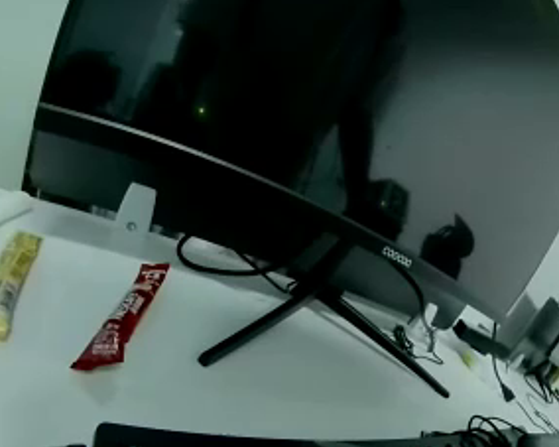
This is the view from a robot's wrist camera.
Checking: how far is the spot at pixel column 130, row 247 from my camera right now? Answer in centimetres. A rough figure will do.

approx. 27 cm

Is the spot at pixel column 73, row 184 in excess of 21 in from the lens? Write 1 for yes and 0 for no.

0

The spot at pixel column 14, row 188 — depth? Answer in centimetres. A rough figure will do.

approx. 28 cm

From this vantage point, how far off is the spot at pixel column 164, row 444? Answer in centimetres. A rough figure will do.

approx. 8 cm

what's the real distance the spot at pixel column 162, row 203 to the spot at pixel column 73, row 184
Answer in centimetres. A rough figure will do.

approx. 10 cm

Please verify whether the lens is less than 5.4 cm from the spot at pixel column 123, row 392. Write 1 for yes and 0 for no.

0

